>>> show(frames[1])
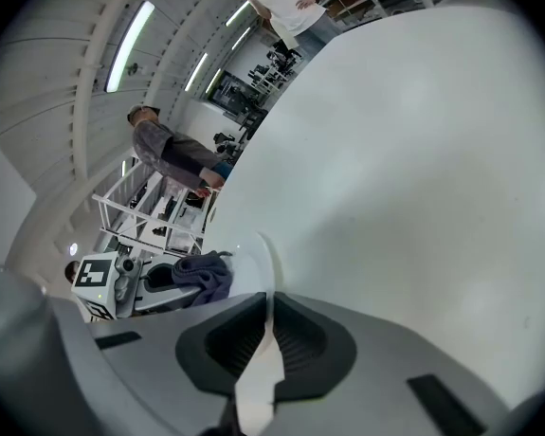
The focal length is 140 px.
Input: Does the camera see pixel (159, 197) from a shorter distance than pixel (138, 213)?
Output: No.
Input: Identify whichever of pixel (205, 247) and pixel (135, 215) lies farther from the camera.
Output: The farther one is pixel (135, 215).
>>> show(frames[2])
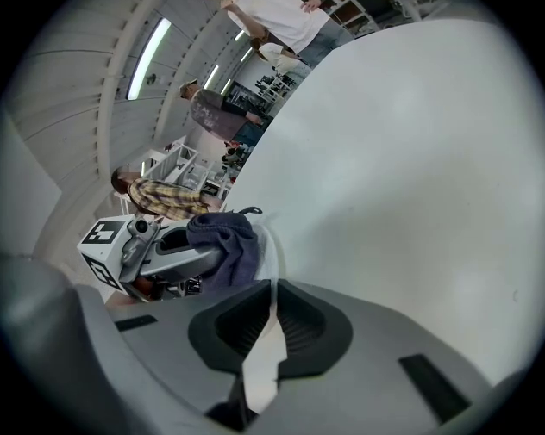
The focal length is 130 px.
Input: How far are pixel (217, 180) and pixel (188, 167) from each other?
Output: Just about 0.86 meters.
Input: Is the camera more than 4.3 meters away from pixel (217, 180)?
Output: No.
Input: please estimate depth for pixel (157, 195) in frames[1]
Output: Maybe 2.00 meters.
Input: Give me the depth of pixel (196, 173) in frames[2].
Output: Roughly 2.30 meters from the viewpoint.
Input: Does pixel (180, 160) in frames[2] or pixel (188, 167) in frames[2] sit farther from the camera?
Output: It's pixel (180, 160) in frames[2].
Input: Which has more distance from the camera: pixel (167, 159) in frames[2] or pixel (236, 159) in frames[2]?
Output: It would be pixel (236, 159) in frames[2].
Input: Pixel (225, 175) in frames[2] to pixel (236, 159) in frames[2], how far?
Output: approx 0.60 meters
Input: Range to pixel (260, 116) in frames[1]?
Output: About 2.30 meters.
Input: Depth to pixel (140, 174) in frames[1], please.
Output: That's 1.89 meters.
